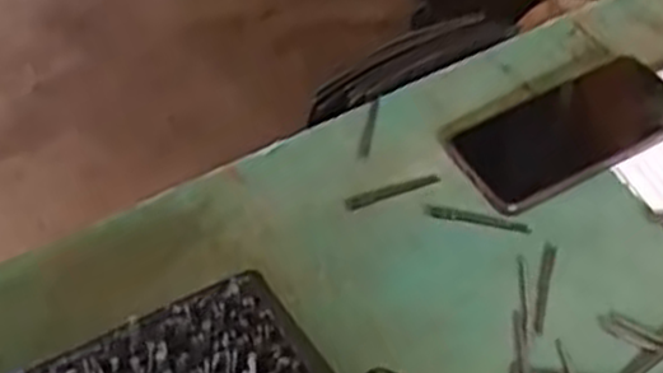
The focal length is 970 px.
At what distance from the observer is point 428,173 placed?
0.641 m

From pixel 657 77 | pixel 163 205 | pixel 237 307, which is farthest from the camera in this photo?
pixel 657 77

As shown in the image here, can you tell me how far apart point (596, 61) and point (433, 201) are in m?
0.186

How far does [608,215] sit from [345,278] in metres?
0.176

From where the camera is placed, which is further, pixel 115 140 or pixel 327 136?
pixel 115 140

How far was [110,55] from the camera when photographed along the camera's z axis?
162.1 centimetres

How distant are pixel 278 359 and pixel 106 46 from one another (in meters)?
1.268

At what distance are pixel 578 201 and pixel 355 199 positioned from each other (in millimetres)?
144

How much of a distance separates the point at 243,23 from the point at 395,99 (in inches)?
40.81

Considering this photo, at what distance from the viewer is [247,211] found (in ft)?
2.024

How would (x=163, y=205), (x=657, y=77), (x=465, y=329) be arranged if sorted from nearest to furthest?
1. (x=465, y=329)
2. (x=163, y=205)
3. (x=657, y=77)

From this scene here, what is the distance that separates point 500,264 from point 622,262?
0.076 metres

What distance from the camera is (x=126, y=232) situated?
60.2 cm

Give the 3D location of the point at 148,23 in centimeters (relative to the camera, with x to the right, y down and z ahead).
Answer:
(-31.0, -27.6, 165.4)

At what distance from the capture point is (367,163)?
649 millimetres

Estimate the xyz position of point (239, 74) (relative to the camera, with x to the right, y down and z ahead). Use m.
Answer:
(-0.156, -0.191, 1.662)

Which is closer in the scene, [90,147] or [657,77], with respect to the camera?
[657,77]

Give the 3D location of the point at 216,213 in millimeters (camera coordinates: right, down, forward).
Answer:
(-72, 17, 612)

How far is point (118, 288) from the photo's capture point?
1.931 ft

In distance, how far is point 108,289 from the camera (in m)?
0.587

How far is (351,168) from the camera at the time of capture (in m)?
0.647

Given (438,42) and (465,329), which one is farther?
(438,42)

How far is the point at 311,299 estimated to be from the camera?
573mm
